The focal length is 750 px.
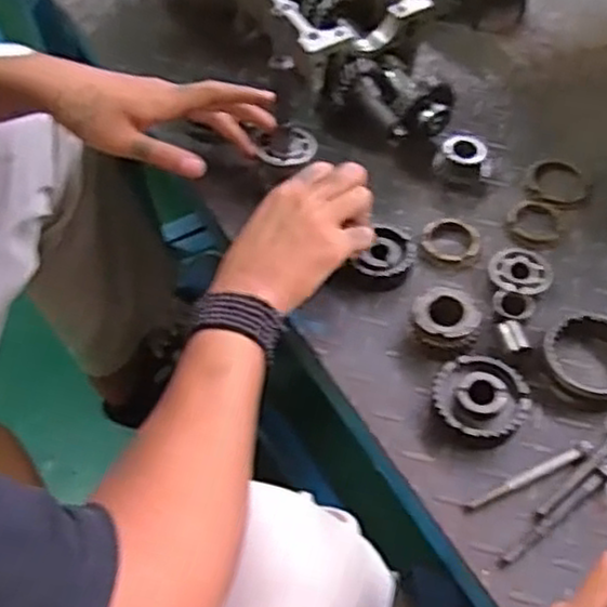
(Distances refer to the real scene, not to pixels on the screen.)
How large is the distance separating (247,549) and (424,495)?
0.139 m

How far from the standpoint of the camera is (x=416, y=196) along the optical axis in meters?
0.688

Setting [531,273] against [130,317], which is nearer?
[531,273]

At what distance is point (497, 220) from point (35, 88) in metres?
0.398

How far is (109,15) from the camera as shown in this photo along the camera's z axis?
84.4 centimetres

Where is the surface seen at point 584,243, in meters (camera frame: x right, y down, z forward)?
(0.255, -0.054, 0.645)

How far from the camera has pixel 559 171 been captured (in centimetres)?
69.4

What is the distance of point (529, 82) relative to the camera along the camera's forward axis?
2.609ft

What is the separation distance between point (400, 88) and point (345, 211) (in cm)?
19.0

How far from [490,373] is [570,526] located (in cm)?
12.1

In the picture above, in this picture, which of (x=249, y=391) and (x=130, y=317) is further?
(x=130, y=317)

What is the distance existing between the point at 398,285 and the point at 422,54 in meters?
0.338

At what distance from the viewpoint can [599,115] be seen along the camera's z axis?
77.0cm

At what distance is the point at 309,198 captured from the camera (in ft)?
1.934

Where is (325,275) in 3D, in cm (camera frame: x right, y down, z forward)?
(1.9, -2.2, 58.2)

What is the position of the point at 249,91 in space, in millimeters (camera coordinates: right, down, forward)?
(-41, -175, 638)

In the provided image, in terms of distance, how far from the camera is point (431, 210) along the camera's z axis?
0.680 meters

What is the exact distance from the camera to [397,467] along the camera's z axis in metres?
0.529

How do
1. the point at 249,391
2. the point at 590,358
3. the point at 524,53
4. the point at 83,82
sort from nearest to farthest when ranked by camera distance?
the point at 249,391 < the point at 590,358 < the point at 83,82 < the point at 524,53

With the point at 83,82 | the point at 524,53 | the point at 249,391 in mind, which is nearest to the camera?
the point at 249,391

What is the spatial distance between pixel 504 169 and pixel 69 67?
388 mm

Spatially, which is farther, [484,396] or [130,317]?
[130,317]

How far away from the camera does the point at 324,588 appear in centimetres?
42.6
